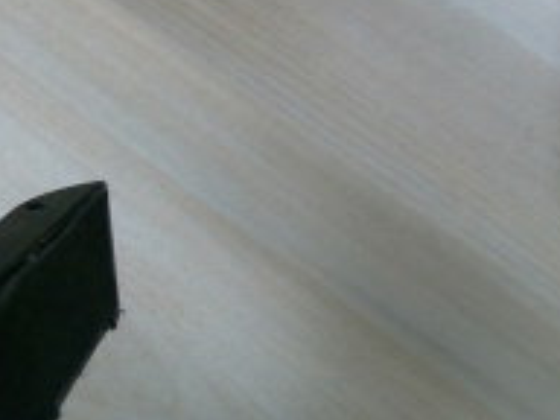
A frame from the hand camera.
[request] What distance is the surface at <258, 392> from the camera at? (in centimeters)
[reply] 17.0 cm
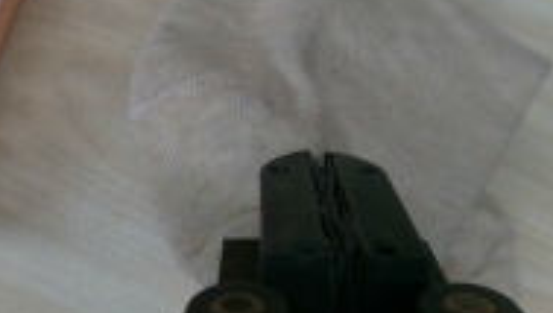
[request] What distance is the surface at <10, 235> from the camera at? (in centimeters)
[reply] 20.2 cm
